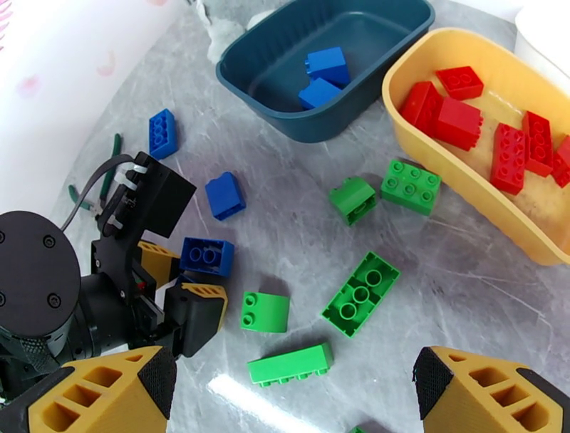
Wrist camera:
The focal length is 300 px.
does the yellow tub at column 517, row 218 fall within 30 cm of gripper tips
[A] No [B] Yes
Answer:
[B] Yes
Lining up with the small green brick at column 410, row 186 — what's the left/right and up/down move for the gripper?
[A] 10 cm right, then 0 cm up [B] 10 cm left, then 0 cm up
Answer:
[A] 10 cm right, then 0 cm up
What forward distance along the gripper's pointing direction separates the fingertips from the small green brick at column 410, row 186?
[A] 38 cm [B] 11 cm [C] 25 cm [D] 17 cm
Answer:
[D] 17 cm
